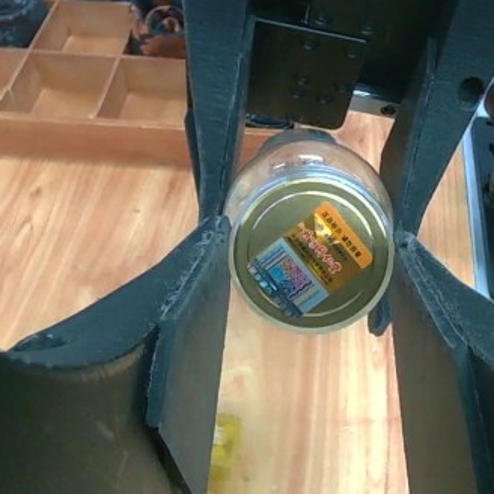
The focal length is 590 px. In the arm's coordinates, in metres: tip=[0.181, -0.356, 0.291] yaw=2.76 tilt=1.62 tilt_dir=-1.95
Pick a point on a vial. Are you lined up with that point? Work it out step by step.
Vial: pixel (307, 205)
Where the gripper would land if lowered straight down: (312, 238)
Error right in the picture ≈ -0.002 m
Error up in the picture ≈ 0.001 m
Picture right, in the arm's axes = (cos(yaw), sin(yaw)) = (cos(2.76), sin(2.76)) = (-0.928, 0.372)
Picture up, in the arm's axes = (-sin(yaw), cos(yaw)) = (-0.372, -0.928)
Move = error right * picture right + error up * picture up = -0.002 * (-0.928, 0.372) + 0.001 * (-0.372, -0.928) = (0.001, -0.002) m
New position = tip + move = (0.181, -0.356) + (0.001, -0.002) = (0.182, -0.358) m
Distance to move = sqrt(0.001^2 + (-0.002)^2) = 0.002 m
Lined up (within 0.02 m)? 0.002 < 0.02, so yes
